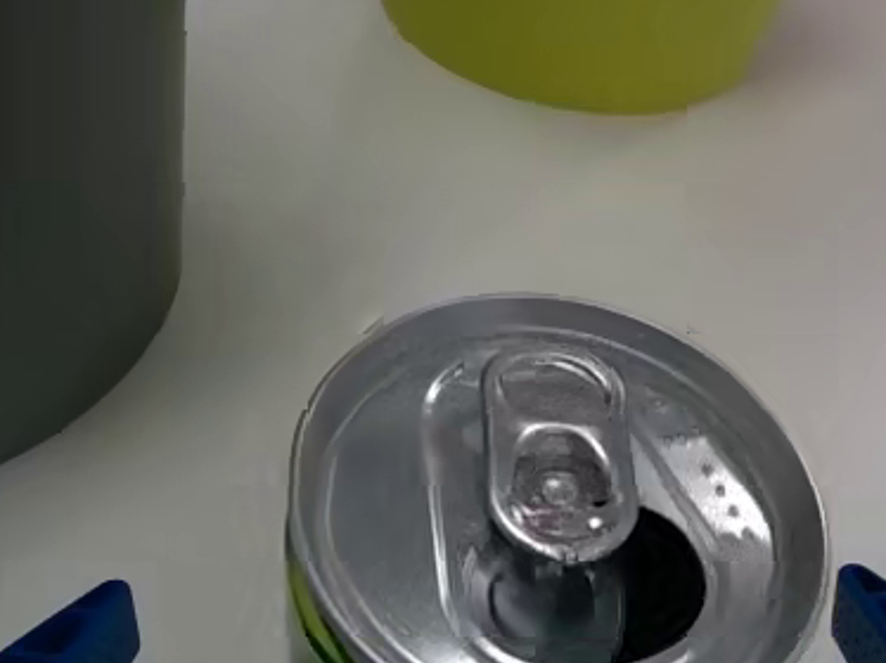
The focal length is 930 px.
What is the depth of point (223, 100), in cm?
31.2
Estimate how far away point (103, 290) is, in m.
0.200
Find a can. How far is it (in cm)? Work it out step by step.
Pixel: (515, 600)
Edges: (293, 652), (805, 646)
Apparent size = sqrt((805 - 293)^2 + (652 - 646)^2) = 512 px
True size: about 4.7 cm
Distance = focal length * true size / apparent size = 930 * 4.7 / 512 = 8.5 cm
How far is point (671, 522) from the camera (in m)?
0.091
